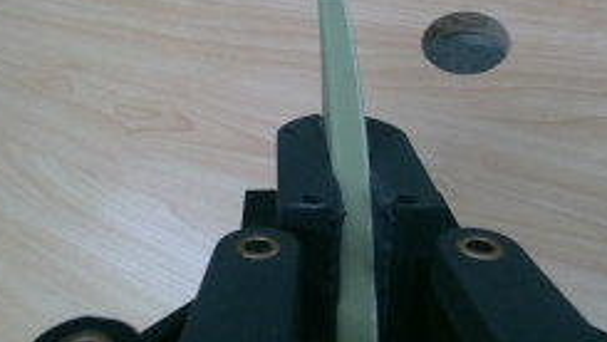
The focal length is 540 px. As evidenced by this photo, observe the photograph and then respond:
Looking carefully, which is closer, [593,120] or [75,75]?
[593,120]

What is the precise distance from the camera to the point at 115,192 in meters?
0.306

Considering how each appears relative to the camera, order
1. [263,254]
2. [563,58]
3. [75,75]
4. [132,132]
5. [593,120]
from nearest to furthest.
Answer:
[263,254] → [593,120] → [563,58] → [132,132] → [75,75]

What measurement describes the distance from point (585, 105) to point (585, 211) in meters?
0.060

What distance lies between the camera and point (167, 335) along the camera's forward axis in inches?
2.66

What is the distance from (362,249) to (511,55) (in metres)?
0.257

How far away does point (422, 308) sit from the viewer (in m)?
0.082

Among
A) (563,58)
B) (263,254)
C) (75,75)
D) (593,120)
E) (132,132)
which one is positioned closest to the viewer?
(263,254)

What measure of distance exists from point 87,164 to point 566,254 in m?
0.259

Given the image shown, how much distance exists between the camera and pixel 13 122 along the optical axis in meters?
0.348

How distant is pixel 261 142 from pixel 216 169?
29 mm

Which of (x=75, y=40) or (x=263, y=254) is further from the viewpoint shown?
(x=75, y=40)

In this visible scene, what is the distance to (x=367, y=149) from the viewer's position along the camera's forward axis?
0.090 m

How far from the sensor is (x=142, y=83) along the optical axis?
34.4 cm

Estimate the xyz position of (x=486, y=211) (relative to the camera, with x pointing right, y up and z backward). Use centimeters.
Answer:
(8.7, -1.9, -26.1)

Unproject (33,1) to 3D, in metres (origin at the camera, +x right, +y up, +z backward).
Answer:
(-0.215, 0.135, -0.412)

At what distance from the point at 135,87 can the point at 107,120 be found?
0.091 ft

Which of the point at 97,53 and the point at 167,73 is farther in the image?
the point at 97,53

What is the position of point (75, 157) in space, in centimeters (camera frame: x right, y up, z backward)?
(-13.9, 0.8, -32.4)

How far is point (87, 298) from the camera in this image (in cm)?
27.6

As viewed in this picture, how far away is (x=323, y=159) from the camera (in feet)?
0.299

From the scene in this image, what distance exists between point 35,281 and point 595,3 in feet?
1.146

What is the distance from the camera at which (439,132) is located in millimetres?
286
